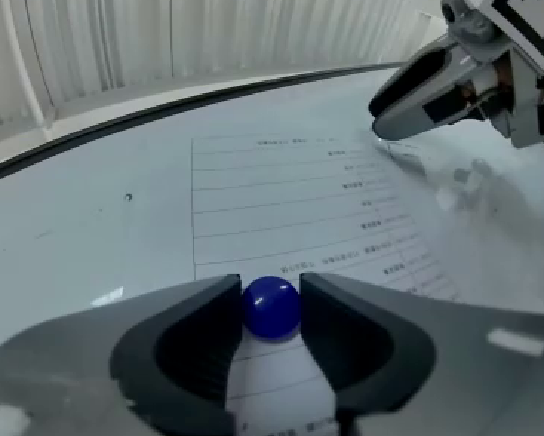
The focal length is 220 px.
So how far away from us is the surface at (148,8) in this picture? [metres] 0.689 metres.
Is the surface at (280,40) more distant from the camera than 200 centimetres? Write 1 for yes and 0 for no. 0
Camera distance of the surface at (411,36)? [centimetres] 224.7 centimetres.
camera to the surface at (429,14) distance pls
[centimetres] 196.9 centimetres.
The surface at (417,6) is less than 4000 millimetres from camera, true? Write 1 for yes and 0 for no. 1
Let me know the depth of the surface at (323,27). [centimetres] 141.9 centimetres.
